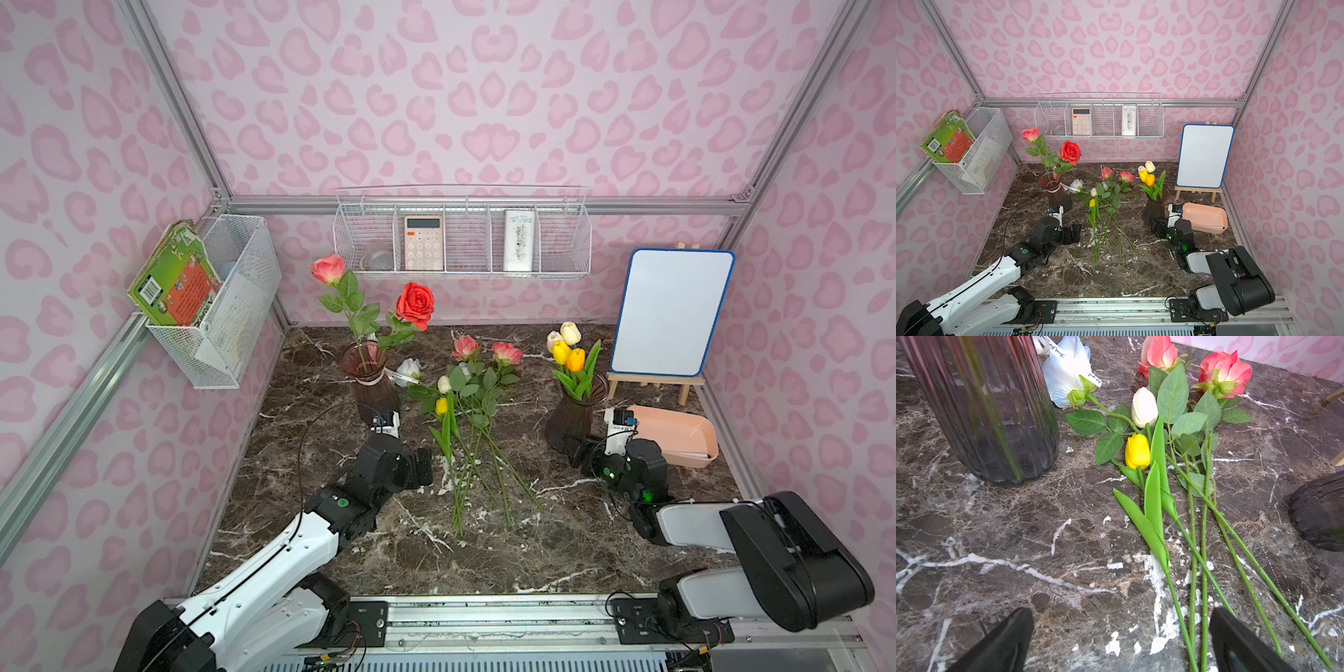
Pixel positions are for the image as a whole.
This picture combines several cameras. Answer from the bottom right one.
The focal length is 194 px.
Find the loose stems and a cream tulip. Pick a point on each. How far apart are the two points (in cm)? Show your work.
Loose stems: pixel (1201, 560), depth ~ 22.8 cm
Cream tulip: pixel (1144, 407), depth ~ 26.7 cm
Offset in the image plane ~ 19.8 cm
Depth offset = 26.7 - 22.8 = 3.9 cm
Distance = sqrt(offset in the image plane**2 + depth offset**2) = sqrt(19.8**2 + 3.9**2) = 20.2 cm
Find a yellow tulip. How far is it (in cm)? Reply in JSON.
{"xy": [1137, 451], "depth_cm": 24.6}
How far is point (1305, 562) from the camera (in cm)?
27.7
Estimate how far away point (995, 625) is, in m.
0.171
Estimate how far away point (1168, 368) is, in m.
0.312
